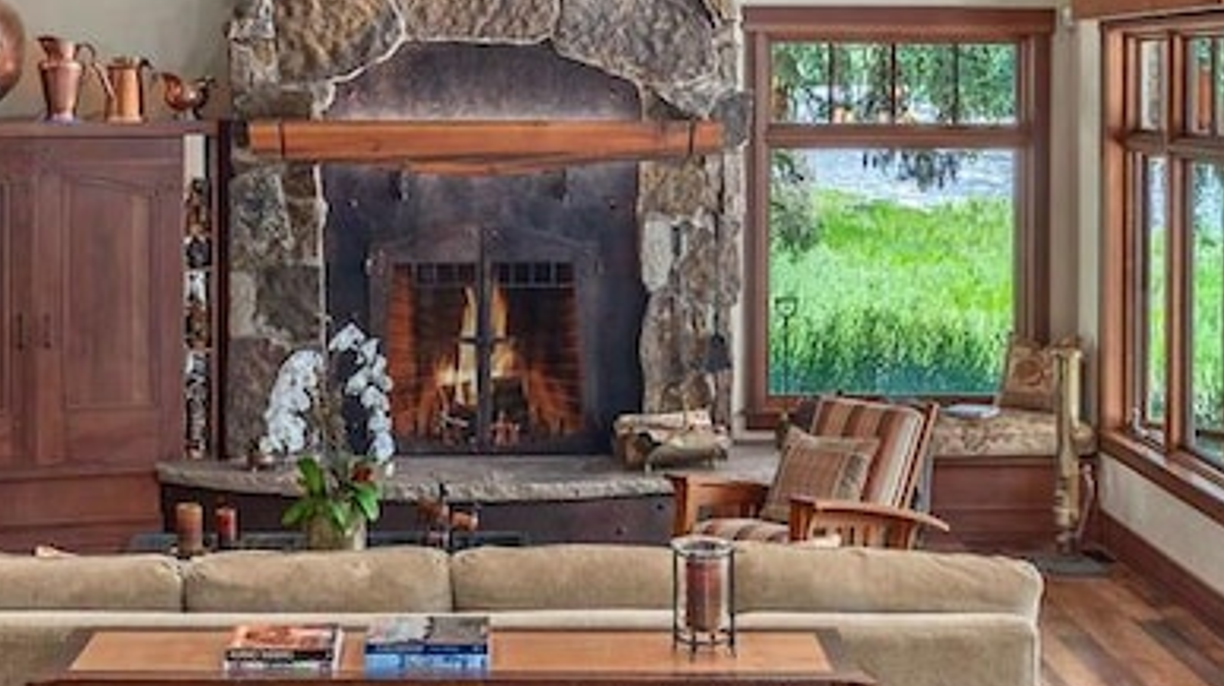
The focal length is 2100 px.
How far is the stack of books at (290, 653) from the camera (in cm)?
502.3
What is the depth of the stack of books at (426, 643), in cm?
506.6
